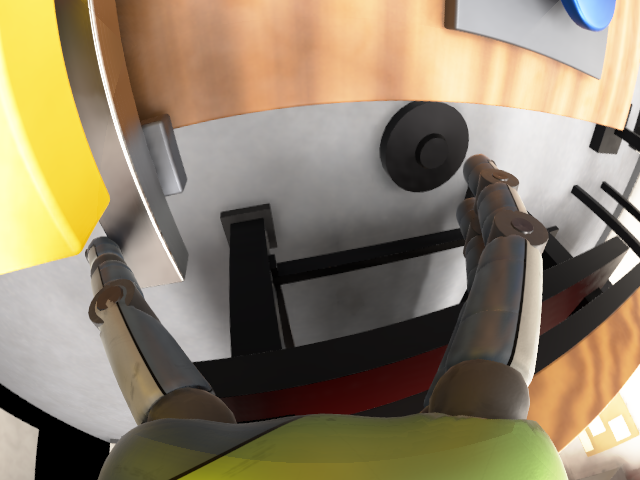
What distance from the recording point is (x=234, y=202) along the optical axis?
95.3 centimetres

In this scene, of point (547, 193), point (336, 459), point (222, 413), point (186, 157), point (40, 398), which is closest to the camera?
point (336, 459)

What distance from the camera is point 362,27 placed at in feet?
0.362

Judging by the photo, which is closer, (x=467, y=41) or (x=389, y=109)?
(x=467, y=41)

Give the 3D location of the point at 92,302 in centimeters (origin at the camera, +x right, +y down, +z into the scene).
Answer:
(-7.6, 2.1, 7.2)

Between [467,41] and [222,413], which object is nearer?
[222,413]

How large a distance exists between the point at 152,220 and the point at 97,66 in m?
0.070

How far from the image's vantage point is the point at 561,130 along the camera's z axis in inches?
40.87

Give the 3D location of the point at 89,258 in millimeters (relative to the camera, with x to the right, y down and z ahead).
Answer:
(-105, 8, 100)

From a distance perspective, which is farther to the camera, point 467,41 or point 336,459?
point 467,41

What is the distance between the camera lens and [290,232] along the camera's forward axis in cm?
109.6

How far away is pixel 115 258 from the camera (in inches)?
3.84

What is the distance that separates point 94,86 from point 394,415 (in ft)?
1.345

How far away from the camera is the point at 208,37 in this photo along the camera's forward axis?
3.90 inches

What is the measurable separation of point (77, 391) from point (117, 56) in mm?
3107

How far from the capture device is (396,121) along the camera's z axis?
844mm

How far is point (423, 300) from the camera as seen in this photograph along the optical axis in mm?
1677

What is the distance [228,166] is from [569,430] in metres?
0.957

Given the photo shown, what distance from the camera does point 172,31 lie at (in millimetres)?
92

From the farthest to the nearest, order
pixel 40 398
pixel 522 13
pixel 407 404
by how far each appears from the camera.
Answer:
pixel 40 398 → pixel 407 404 → pixel 522 13

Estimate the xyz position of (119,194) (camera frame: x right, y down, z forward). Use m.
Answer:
(-0.085, -0.019, 0.099)

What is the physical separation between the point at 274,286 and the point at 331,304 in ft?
2.196

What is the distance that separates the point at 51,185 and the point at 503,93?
0.725 ft
